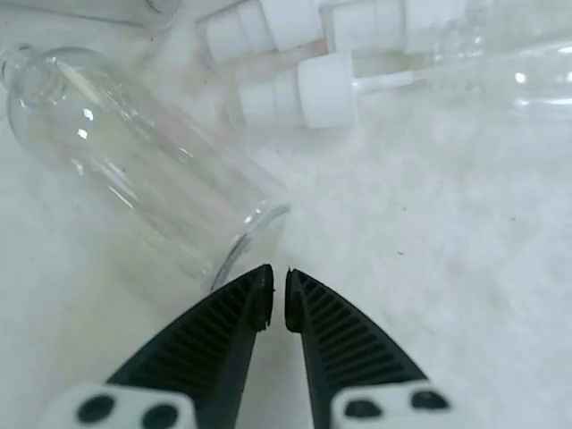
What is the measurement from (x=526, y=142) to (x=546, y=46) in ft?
0.102

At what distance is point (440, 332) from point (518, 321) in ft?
0.080

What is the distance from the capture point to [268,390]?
0.457 feet

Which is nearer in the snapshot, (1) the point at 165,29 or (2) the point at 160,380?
(2) the point at 160,380

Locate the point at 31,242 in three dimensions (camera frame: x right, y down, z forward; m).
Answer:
(-0.100, 0.011, 0.154)

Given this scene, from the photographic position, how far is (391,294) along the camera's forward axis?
0.438 ft

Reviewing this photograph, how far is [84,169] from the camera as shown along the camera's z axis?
0.152 meters

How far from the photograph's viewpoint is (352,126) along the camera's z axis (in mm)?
140

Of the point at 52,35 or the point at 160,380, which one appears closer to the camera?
the point at 160,380

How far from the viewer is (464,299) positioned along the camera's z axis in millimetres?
130

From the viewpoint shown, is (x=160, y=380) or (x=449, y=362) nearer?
(x=160, y=380)

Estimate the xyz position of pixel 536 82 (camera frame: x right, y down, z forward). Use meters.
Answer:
(0.078, -0.042, 0.130)

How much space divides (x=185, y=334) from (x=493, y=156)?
0.109 m

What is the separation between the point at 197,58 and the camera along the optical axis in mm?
150

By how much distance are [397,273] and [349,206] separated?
0.090ft

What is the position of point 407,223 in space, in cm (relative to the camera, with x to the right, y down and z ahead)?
(3.8, 0.3, 13.5)

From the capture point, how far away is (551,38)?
0.128 meters

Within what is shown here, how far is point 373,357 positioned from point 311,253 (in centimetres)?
5.0

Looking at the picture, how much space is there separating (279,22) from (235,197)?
61 mm

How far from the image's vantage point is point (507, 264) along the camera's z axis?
0.129 metres

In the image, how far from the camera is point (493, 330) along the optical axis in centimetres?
12.8
